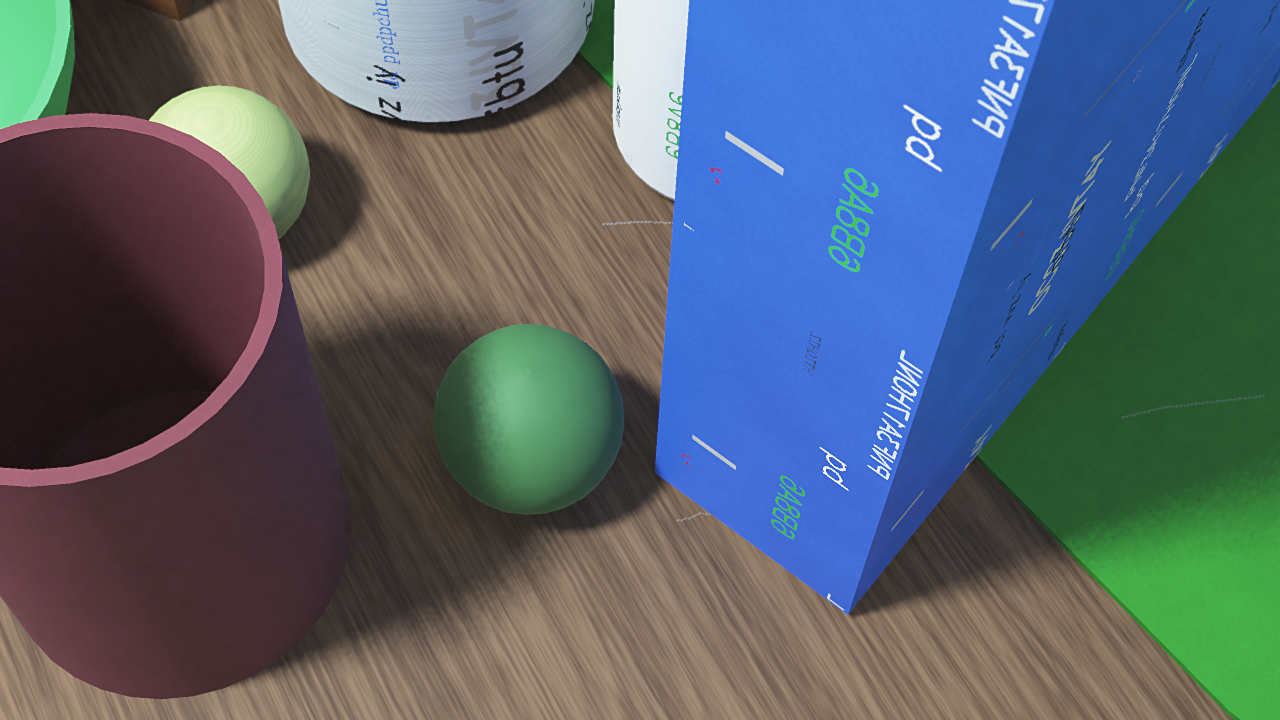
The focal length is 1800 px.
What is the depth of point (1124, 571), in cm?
39.2
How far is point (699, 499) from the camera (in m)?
0.394
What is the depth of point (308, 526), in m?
0.354
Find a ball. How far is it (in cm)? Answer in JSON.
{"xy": [528, 419], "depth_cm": 36.5}
